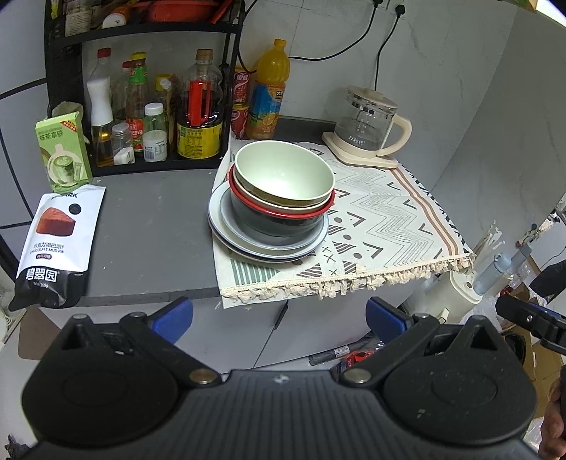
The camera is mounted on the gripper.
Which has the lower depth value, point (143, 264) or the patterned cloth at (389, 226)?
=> Point (143, 264)
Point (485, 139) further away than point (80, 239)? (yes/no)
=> Yes
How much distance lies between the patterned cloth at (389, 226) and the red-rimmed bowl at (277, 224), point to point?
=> 30.5 cm
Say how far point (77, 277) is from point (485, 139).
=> 146.1 cm
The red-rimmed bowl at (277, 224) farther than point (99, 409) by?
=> 32.2 cm
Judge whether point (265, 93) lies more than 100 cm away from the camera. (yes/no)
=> No
